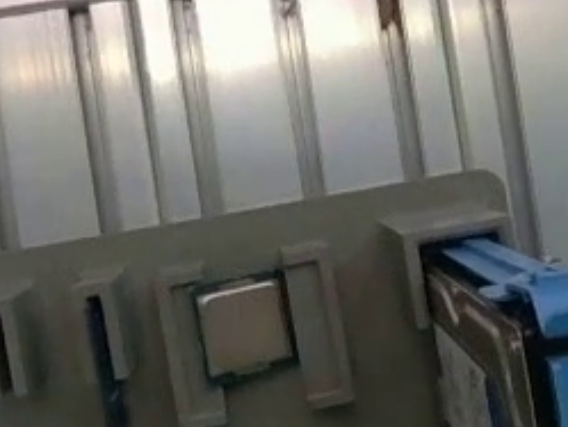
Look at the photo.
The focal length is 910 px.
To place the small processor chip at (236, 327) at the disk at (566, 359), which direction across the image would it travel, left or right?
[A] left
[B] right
[B]
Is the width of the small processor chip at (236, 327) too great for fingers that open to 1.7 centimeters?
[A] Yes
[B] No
[A]
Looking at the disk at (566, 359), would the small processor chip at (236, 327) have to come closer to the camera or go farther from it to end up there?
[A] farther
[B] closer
[B]
